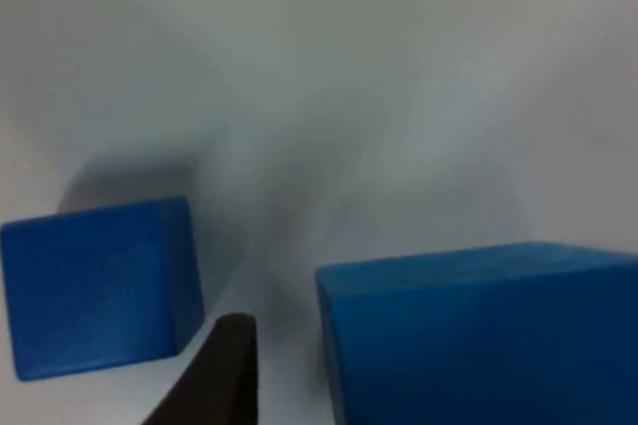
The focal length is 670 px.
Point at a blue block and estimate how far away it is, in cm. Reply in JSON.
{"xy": [103, 282], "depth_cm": 11.8}
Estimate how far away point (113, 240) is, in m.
0.12
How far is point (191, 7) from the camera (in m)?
0.15
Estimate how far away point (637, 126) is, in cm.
15.0
